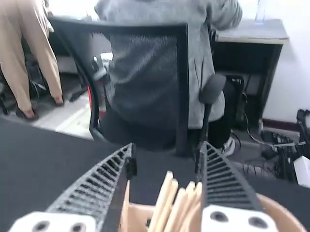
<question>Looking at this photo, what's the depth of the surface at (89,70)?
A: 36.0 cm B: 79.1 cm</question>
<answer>B: 79.1 cm</answer>
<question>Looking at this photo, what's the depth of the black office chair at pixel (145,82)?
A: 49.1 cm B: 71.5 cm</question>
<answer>B: 71.5 cm</answer>
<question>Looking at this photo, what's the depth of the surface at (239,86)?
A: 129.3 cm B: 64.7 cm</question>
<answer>A: 129.3 cm</answer>
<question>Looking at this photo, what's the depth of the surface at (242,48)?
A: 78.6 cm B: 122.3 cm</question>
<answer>B: 122.3 cm</answer>
